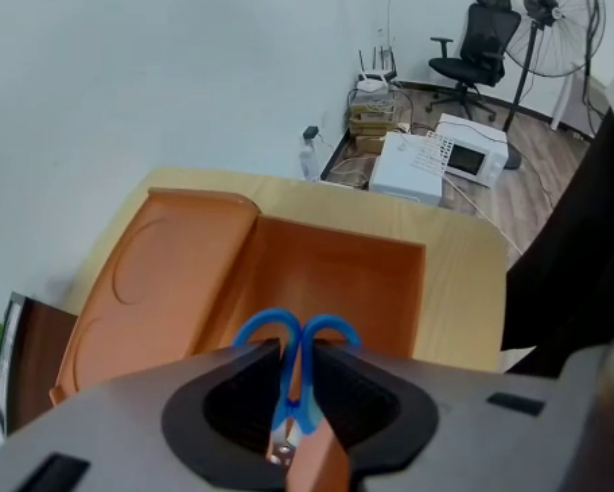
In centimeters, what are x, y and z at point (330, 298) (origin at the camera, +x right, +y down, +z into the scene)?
(2.0, 4.5, 17.0)

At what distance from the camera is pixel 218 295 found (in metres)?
0.137

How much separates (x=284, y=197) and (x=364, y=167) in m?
1.237

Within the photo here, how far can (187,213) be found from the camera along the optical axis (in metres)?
0.169

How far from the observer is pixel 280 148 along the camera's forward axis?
2.675ft

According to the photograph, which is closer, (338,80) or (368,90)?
(338,80)

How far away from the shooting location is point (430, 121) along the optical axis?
58.15 inches

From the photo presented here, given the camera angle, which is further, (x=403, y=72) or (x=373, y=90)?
(x=403, y=72)

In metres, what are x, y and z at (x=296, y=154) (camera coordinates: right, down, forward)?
(-0.047, -0.450, 0.941)

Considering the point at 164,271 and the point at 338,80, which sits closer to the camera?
the point at 164,271

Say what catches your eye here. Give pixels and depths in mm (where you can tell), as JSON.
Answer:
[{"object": "container", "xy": [331, 279], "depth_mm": 175}, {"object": "scissors", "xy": [296, 382]}]

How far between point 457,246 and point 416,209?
0.194 ft

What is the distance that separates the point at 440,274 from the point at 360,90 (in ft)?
5.210

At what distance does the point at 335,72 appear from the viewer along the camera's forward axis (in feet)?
3.384

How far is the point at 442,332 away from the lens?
0.501ft

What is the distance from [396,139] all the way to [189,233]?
1222 mm

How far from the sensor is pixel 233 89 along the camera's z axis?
511 mm

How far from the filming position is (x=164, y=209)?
0.178m
